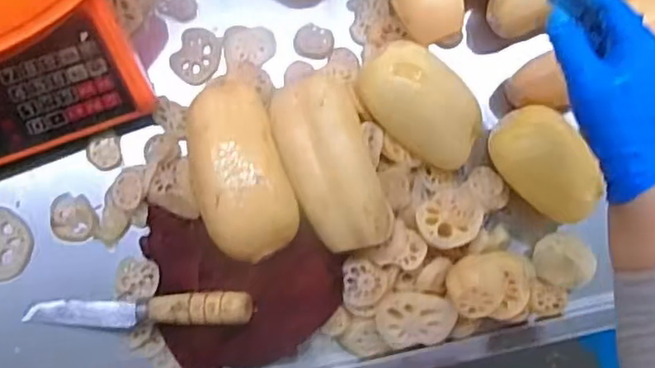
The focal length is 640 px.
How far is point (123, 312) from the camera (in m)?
0.55
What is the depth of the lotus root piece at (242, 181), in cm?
56.8
